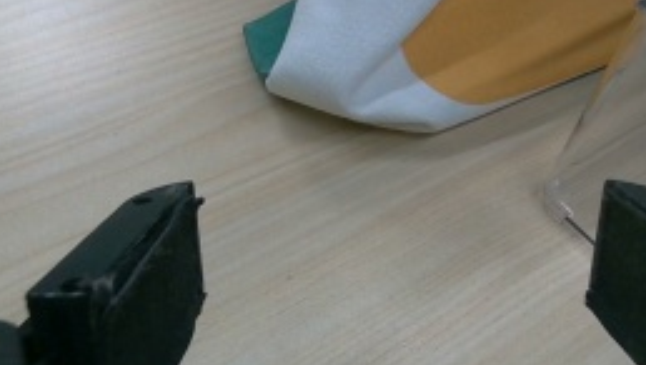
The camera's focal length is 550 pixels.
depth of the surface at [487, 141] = 20.6 centimetres
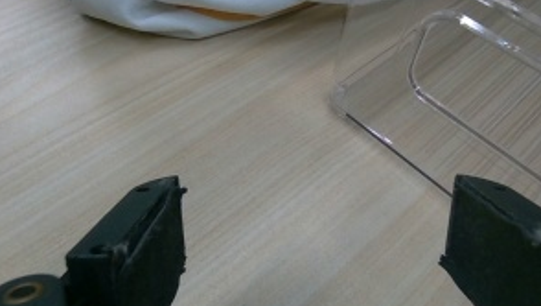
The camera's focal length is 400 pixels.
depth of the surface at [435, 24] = 22.0 centimetres
